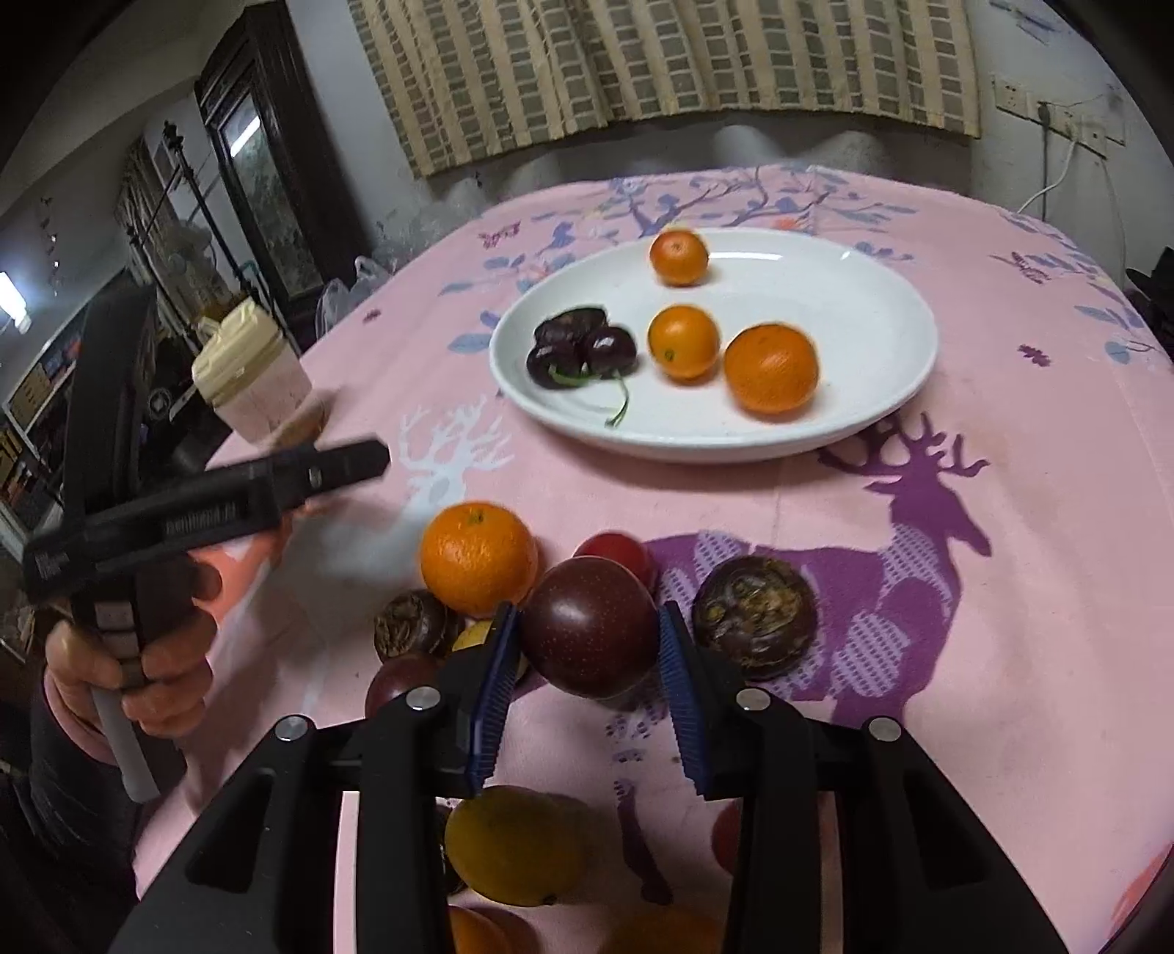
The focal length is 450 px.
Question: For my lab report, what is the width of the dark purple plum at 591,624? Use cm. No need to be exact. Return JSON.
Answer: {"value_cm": 4}

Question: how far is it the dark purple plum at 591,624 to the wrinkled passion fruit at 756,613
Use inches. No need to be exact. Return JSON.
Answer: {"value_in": 2}

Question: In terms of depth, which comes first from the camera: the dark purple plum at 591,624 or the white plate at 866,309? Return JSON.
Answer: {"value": "dark purple plum"}

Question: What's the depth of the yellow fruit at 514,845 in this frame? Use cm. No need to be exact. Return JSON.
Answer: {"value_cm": 9}

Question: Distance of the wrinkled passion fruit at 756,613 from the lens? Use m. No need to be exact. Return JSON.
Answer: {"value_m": 0.13}

